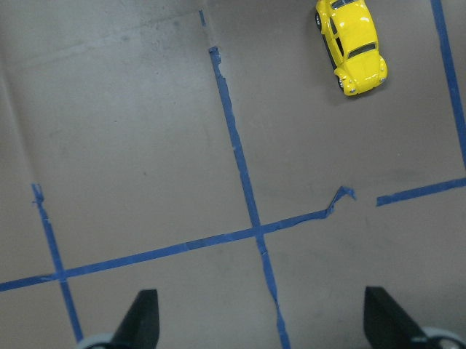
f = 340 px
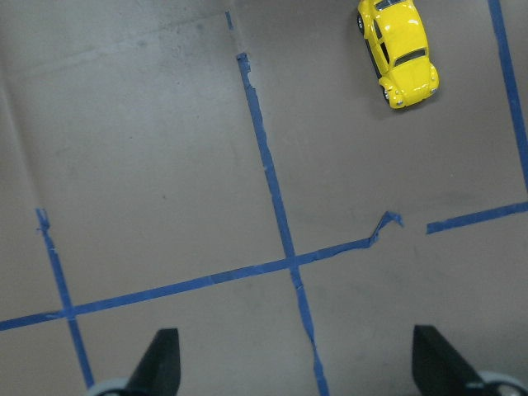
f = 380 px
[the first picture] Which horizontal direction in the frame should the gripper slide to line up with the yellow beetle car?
right
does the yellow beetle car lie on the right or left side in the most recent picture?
right
